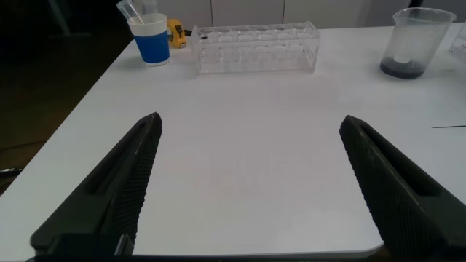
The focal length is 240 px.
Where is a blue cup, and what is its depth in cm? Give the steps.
Location: (149, 32)
Opposite edges: (145, 15), (162, 64)
Span in pixels = sqrt((162 - 145)^2 + (64 - 15)^2) = 52 px
Real span ≈ 10.3 cm
Distance from the camera = focal length * real span / span in pixels = 240 * 10.3 / 52 = 47.5 cm
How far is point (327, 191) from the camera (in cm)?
26.0
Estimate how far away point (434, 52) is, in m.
0.400
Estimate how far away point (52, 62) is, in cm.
232.5
